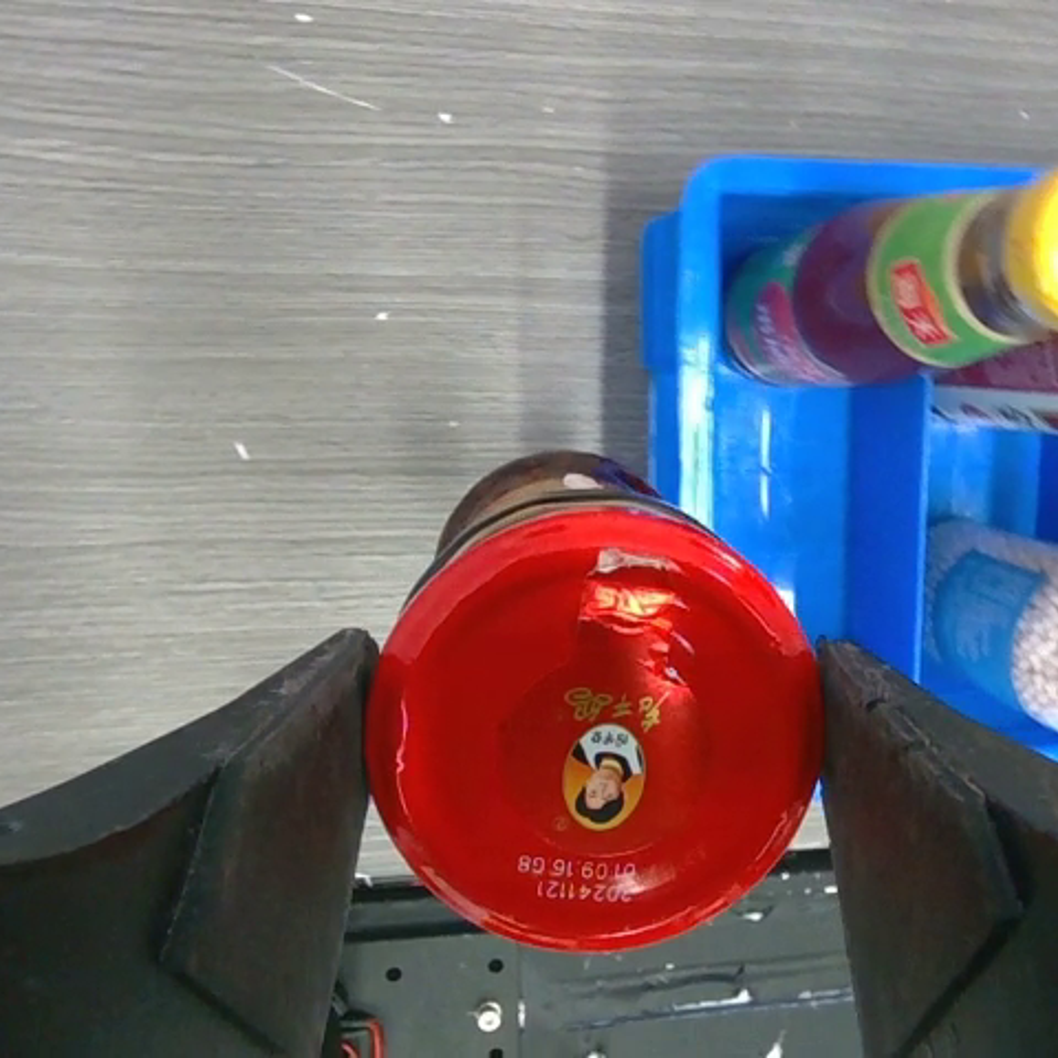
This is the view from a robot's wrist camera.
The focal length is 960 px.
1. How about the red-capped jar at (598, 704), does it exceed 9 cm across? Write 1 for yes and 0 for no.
0
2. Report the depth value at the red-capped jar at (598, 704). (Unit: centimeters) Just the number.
13.2
